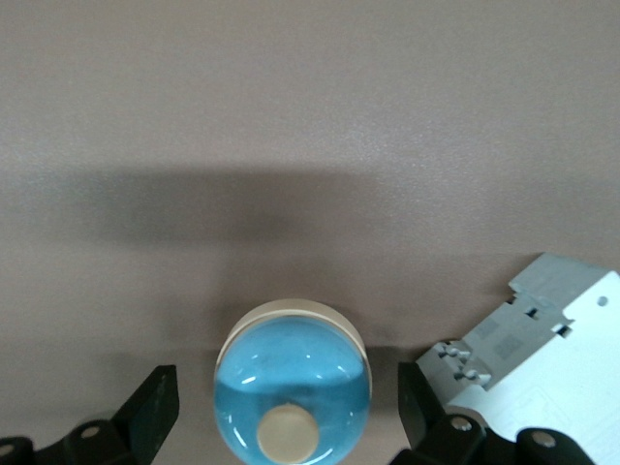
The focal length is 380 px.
Q1. Tell me how far into the scene the blue domed bell at pixel (292, 388) sits, measured from the camera.
A1. roughly 12.3 cm

Q2. Tell me how far into the scene the white breaker at pixel (542, 350) sits, measured from the camera.
A2. roughly 12.0 cm

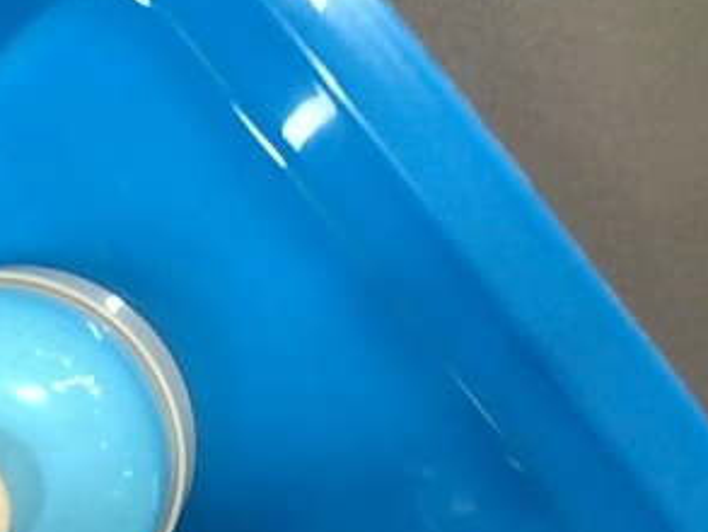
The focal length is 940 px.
Q3. Tell me how far into the scene the spot at (134, 349) sits, measured from the camera.
A3. roughly 15.2 cm

Q4. Tell me how far into the scene the spot at (274, 27) sits, measured from the camera.
A4. roughly 13.8 cm

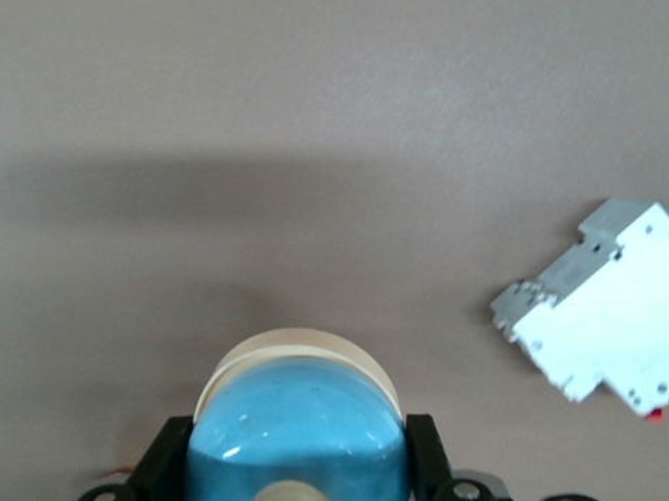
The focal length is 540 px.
Q5. Tell me how far into the scene the blue bell at pixel (293, 470) sits, measured from the camera.
A5. roughly 12.4 cm

Q6. Tell me how far into the scene the spot at (512, 67) sits, measured from the camera.
A6. roughly 22.8 cm

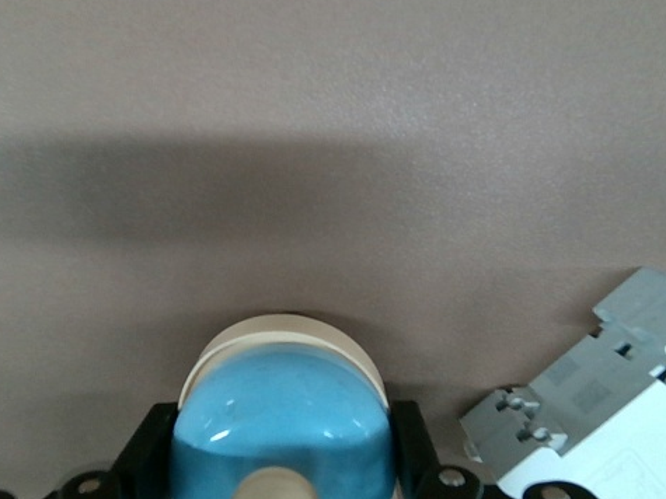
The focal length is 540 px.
Q7. Tell me how far into the scene the grey-white circuit breaker at pixel (652, 431) sits, measured from the camera.
A7. roughly 13.2 cm

Q8. Tell me how far into the scene the bell at pixel (283, 452) sits, measured from the camera.
A8. roughly 12.6 cm

